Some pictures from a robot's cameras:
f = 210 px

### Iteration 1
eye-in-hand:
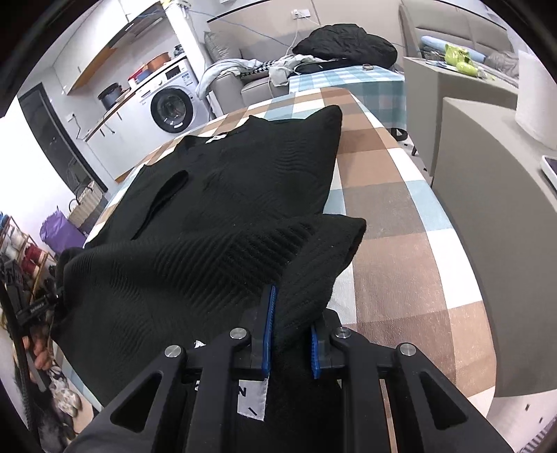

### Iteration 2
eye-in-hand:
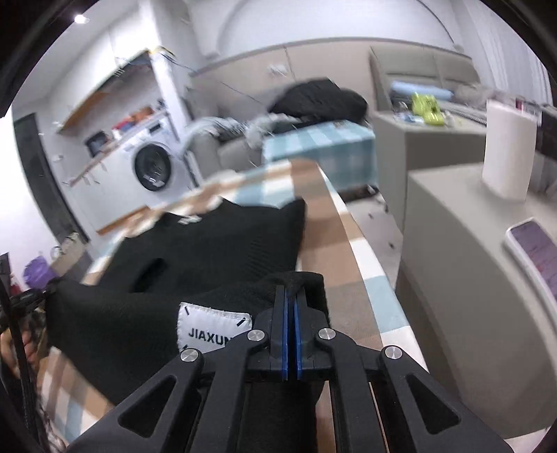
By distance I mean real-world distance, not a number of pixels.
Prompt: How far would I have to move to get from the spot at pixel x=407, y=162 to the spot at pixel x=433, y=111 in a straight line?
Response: Roughly 10.5 in.

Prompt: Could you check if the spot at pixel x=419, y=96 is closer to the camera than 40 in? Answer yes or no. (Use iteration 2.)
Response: Yes.

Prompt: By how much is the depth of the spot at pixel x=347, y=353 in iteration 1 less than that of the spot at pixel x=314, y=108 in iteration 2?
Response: 52.8 in.

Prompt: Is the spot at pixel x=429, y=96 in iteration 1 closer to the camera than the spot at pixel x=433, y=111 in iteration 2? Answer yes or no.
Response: Yes.

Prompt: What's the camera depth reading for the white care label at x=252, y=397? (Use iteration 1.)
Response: Roughly 4.2 in.

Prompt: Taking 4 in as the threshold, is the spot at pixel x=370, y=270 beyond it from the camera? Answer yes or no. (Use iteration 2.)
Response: Yes.

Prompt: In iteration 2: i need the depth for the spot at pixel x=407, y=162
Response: Roughly 21.1 in.

